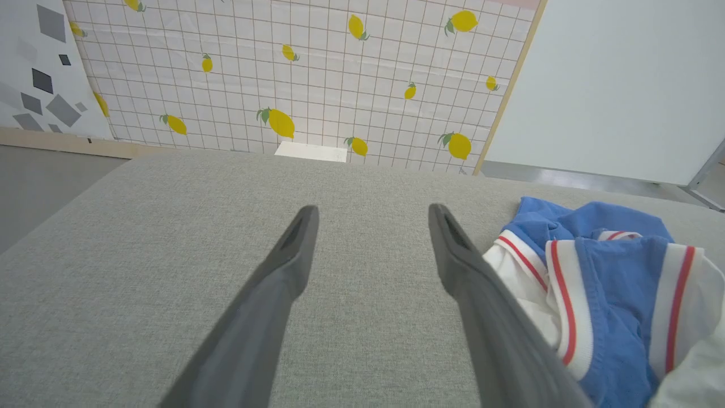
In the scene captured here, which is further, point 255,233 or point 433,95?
point 433,95

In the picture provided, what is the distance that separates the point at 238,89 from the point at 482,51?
71.9 centimetres

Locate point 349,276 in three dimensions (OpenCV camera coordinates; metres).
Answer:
(-0.011, 0.070, 0.233)

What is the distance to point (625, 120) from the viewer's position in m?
1.064

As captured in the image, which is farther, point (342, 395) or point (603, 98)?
point (603, 98)

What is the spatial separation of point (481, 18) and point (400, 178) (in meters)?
0.612

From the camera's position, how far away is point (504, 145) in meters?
1.129

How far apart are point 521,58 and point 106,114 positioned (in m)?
1.303

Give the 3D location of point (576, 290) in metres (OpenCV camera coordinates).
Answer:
(0.144, 0.066, 0.181)

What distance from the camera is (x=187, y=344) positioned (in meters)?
0.176

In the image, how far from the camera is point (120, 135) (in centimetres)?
91.0

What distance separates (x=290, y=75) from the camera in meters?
0.800

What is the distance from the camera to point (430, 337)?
0.651 feet

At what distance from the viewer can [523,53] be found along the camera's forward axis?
76.8cm

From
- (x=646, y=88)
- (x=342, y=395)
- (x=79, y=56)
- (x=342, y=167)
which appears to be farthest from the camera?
(x=646, y=88)

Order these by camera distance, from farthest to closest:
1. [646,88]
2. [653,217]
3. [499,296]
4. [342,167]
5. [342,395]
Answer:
[646,88]
[342,167]
[653,217]
[342,395]
[499,296]

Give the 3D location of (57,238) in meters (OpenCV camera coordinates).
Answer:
(-0.287, 0.042, 0.243)

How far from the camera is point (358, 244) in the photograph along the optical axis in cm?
26.5

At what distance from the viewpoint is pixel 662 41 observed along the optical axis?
895 mm

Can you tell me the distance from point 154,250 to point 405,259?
0.736 ft

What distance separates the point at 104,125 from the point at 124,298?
1021mm

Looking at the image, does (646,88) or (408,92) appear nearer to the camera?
(408,92)

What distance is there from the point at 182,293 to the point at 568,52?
1.246 m
